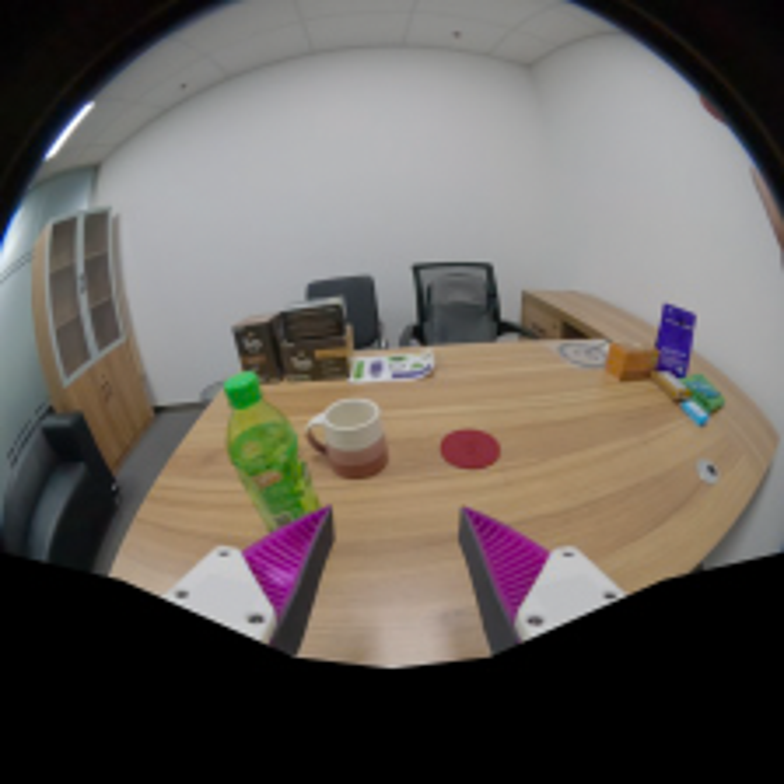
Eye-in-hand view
In a depth map from this camera where larger values mean farther, would the round pink mug have a smaller value than the green plastic bottle at <260, 442>?
no
If an editor dragged the two together until they overlapped, respecting occlusion by depth, which of the green plastic bottle at <260, 442> or the round pink mug would stay fully visible?
the green plastic bottle
As the camera sees it, on which side, right or left, is the green plastic bottle at <260, 442> free to be touched without a sideways swipe also catching the red round lid?
left
Passing an item from the spot of the red round lid to the spot of the green plastic bottle at <260, 442>, which image direction does it move: right or left?
left
